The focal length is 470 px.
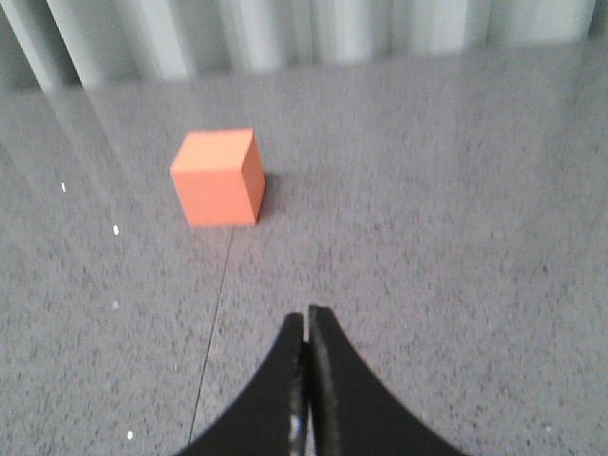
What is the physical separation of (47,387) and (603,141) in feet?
1.675

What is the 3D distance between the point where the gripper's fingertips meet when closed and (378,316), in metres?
0.219

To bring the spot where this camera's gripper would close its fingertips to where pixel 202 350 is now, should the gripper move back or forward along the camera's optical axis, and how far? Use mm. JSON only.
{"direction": "forward", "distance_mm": 204}

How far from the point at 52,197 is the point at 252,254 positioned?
0.237 meters

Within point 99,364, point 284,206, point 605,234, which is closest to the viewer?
point 99,364

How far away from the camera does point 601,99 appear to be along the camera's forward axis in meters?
0.507

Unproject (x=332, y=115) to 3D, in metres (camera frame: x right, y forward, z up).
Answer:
(0.036, 0.546, 0.118)

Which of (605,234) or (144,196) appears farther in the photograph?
(144,196)

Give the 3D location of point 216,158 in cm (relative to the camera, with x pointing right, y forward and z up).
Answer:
(-7.1, 39.0, 4.9)

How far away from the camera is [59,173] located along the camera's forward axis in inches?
20.12

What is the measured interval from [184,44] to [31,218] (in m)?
0.322

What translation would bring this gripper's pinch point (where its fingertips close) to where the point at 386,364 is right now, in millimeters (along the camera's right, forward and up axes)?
(51, 182, -62)

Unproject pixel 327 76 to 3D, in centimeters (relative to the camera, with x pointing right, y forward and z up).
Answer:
(3.6, 63.2, 18.9)

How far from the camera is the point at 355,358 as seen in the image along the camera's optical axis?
0.290 feet

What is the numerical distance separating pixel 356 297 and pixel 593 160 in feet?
0.872

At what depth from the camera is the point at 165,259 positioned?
0.392 m

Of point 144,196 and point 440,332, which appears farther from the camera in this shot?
point 144,196

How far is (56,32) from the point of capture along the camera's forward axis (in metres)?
0.678

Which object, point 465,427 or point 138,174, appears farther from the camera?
point 138,174

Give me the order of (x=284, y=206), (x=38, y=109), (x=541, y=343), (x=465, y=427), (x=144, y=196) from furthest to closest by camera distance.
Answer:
1. (x=38, y=109)
2. (x=144, y=196)
3. (x=284, y=206)
4. (x=541, y=343)
5. (x=465, y=427)

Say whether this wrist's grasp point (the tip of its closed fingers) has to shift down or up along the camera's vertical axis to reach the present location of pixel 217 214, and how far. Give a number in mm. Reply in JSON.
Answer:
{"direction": "up", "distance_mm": 34}

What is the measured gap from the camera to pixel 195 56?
2.180 ft

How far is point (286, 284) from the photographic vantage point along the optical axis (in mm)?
357

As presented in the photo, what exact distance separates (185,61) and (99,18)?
5.12 inches

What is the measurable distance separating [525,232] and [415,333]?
134mm

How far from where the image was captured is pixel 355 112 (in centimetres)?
54.6

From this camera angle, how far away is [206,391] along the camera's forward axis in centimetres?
29.7
